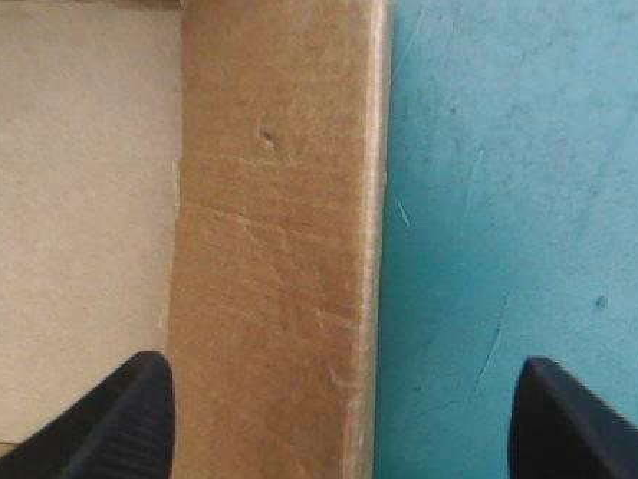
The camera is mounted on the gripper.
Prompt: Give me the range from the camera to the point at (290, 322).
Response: Approximately 17.7 cm.

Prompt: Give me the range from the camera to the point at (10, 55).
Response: Approximately 28.2 cm.

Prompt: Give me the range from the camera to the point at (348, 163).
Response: Approximately 16.0 cm.

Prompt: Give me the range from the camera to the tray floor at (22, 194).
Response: Approximately 28.4 cm.

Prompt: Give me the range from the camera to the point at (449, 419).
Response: Approximately 26.3 cm.

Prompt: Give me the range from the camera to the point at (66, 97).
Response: Approximately 27.9 cm.

